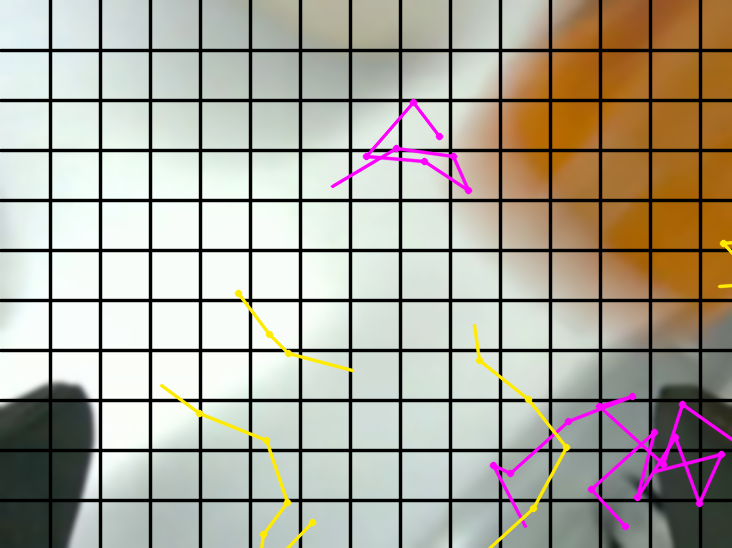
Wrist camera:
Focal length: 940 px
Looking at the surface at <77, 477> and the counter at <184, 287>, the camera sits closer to the surface at <77, 477>.
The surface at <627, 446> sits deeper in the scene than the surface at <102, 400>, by 0.119 metres.
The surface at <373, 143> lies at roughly 0.564 metres from the camera.
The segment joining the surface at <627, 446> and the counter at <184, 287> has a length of 0.283 metres.
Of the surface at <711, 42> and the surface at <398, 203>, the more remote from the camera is the surface at <398, 203>.
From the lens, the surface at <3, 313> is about 0.441 metres away.
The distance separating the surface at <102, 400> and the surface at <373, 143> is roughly 0.222 metres.
